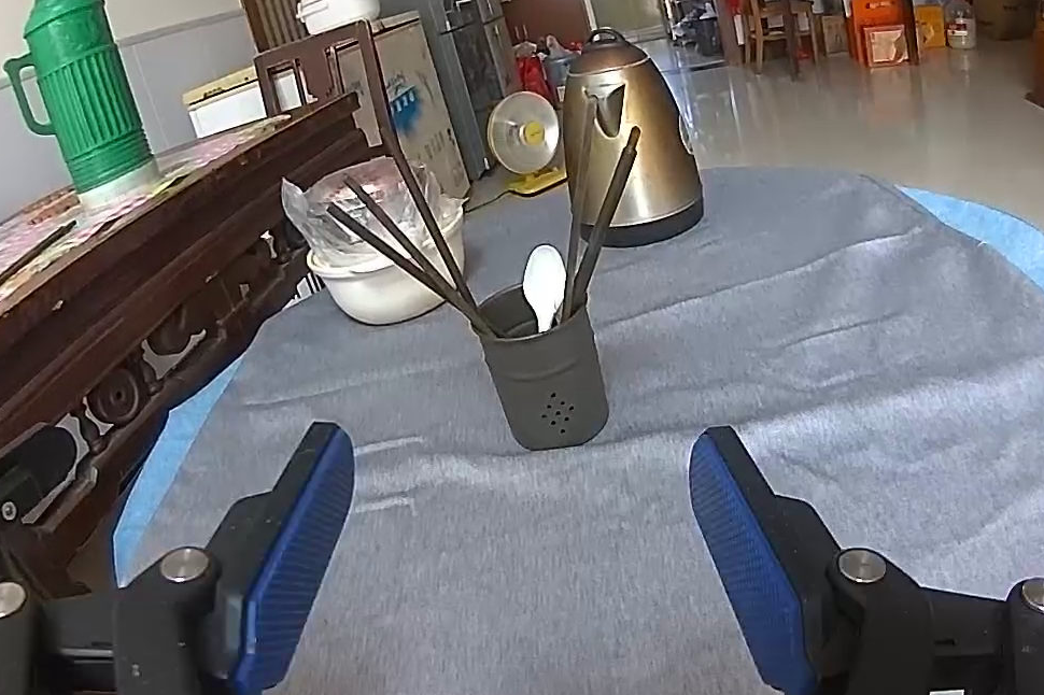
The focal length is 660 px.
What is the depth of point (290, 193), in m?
0.701
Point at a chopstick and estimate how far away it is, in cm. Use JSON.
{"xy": [603, 221], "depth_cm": 38.9}
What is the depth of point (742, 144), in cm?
279.2
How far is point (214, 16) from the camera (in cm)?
229.4
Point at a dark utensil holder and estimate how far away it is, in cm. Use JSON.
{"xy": [549, 385], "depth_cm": 43.4}
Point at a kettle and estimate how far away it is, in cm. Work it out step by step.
Pixel: (615, 74)
Edge pixels: (590, 36), (652, 242)
Span in the image = √((652 − 590)² + (242 − 36)²) = 215 px
Physical span ≈ 24.1 cm
Distance = focal length × physical span ÷ span in the image = 660 × 24.1 ÷ 215 = 74.0 cm
